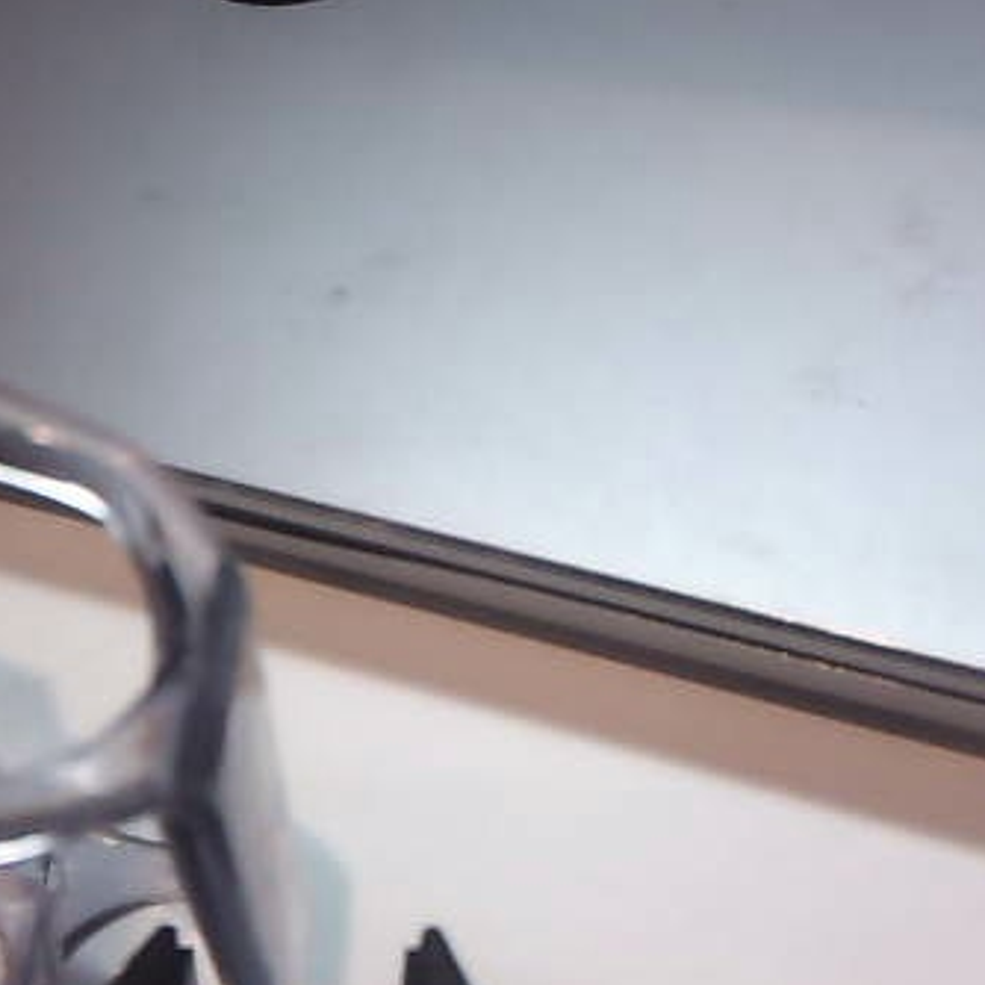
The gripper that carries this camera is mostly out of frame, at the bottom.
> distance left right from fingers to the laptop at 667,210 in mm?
41 millimetres to the right
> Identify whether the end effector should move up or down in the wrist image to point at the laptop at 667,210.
up
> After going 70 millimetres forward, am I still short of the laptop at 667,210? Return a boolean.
true
